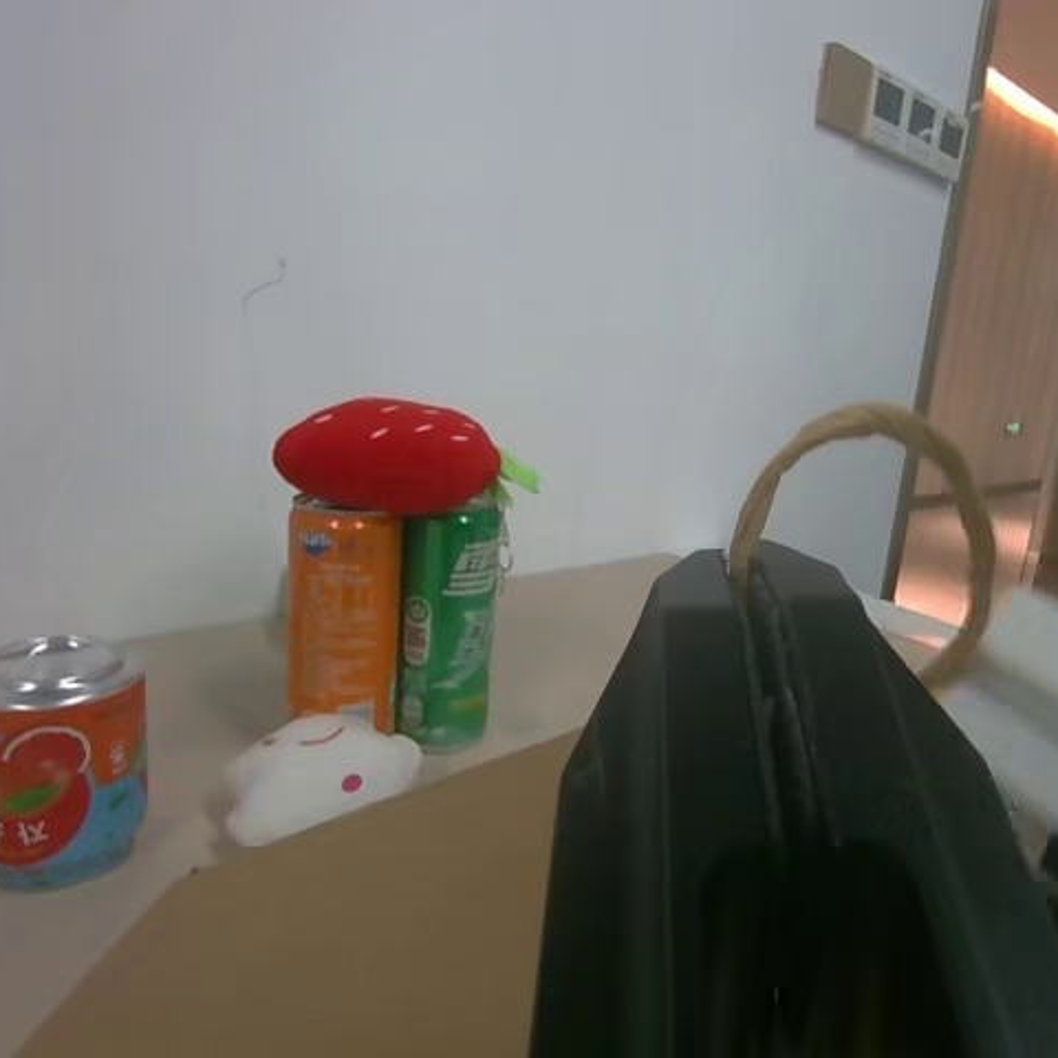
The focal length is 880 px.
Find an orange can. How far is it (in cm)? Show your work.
Pixel: (342, 567)
Endpoints: (289, 613), (397, 613)
Span in the image = 397 - 289 = 108 px
True span ≈ 5.4 cm
Depth = focal length * true span / span in the image = 880 * 5.4 / 108 = 44.0 cm
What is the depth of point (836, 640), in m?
0.072
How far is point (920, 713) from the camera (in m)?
0.067
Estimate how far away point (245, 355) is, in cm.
60.3
